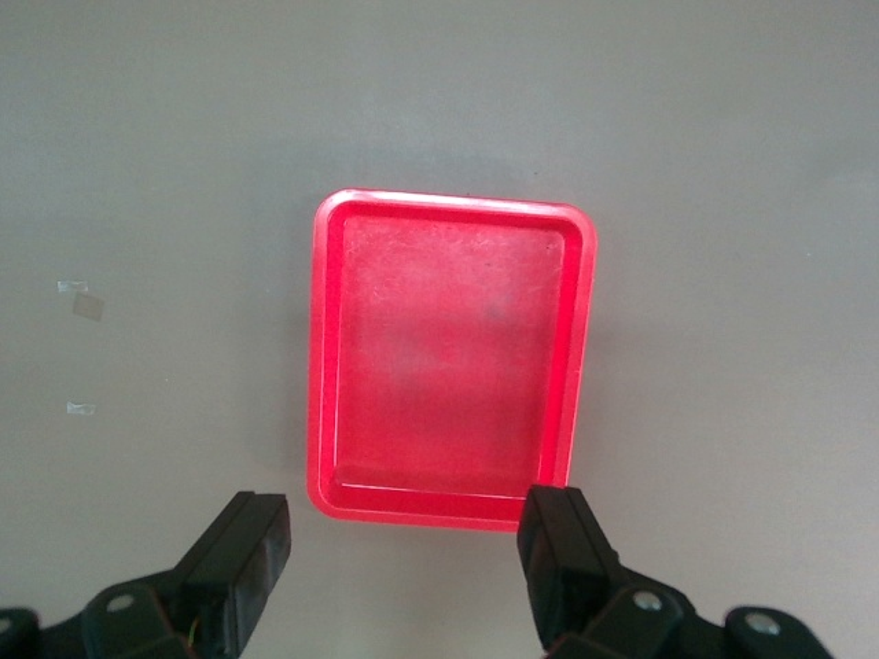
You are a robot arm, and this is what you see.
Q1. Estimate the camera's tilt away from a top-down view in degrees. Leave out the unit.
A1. 10

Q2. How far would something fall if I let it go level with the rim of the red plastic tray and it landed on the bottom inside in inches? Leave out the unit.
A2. 1.1

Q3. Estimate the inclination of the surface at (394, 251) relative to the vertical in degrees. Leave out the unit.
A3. 89

